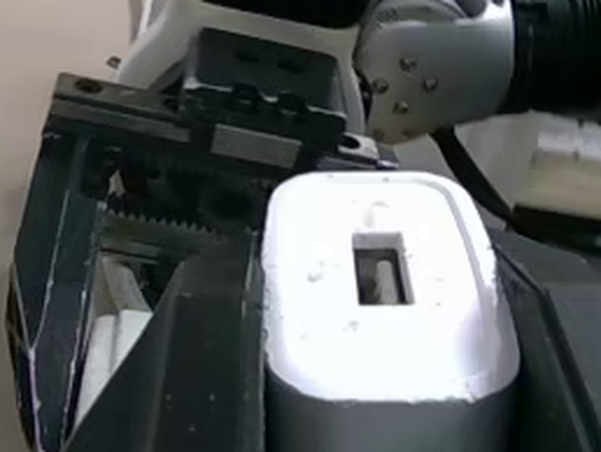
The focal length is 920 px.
Depth of point [112, 227] from the viewer?
0.206 m
Which object lies further away from the lens, point [434, 22] or the charger near [380, 436]?
Point [434, 22]
Guess how far point [359, 311] is from the lens.
0.084 m
Find the depth of point [385, 290].
0.090 m
Depth estimate for point [415, 182], please.
0.100 m
